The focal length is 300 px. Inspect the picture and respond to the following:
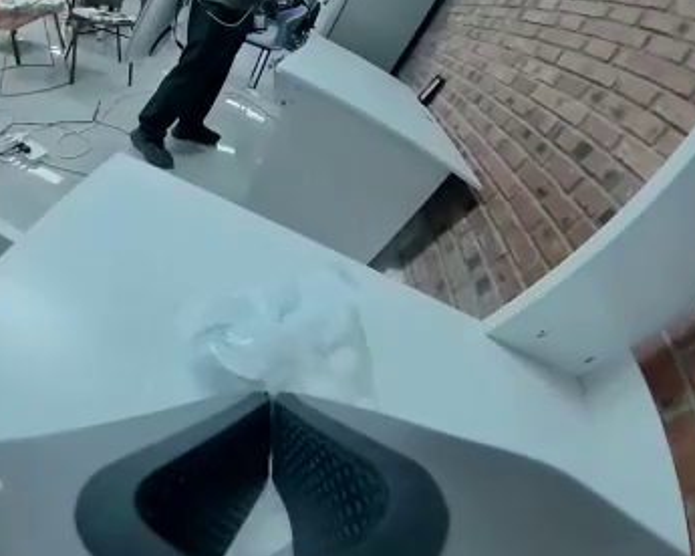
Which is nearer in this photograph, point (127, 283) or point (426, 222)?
point (127, 283)

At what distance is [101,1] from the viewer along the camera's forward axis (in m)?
1.026

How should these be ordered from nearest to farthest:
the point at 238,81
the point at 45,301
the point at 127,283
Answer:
the point at 45,301, the point at 127,283, the point at 238,81

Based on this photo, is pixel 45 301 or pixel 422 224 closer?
pixel 45 301

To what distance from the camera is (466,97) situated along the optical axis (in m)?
1.028

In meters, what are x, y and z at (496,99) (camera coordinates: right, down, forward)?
(0.501, -0.546, 0.865)

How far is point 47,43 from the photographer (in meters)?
1.085

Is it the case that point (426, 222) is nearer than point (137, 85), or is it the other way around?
point (426, 222)

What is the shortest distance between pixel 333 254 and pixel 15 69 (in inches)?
89.45

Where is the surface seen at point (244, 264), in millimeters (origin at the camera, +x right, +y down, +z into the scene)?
(-66, -8, 188)

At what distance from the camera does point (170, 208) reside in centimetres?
17.6

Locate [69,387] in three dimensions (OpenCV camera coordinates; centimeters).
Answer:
(-11.6, 5.3, 9.5)

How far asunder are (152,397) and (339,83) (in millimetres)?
851

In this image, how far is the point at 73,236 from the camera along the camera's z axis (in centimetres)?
12.4

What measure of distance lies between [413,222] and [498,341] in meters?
0.818

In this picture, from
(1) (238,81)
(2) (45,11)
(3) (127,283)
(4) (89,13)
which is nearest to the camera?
(3) (127,283)

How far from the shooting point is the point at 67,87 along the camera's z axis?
1.024m

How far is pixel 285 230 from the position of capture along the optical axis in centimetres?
22.7

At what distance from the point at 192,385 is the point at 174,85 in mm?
1432

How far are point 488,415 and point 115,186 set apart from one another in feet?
1.072

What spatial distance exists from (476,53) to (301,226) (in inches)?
40.15

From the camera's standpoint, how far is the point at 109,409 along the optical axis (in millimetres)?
102

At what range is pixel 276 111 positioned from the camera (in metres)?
2.127
